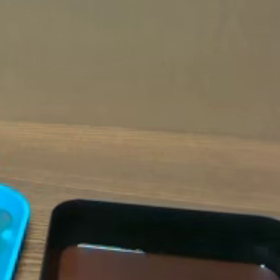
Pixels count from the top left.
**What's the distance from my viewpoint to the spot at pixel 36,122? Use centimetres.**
63.6

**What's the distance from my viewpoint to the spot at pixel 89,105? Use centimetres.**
63.4

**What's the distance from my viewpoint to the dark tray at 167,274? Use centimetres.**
39.2

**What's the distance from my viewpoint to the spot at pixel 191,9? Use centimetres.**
59.4

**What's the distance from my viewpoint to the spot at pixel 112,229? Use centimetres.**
40.5

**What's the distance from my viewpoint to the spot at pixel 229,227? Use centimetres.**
41.0

